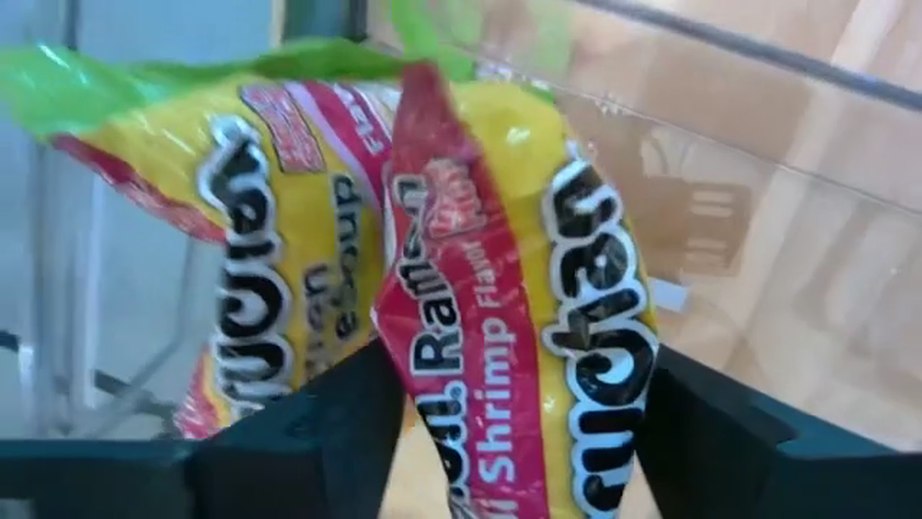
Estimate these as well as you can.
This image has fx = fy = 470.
**In this picture, the green-edged Maruchan packet @ x=300, y=216 is left of the gripper or right?**
Left.

**Which vertical adjustment, up or down in the camera picture, aims the jaws straight at the green-edged Maruchan packet @ x=300, y=216?**
Up.

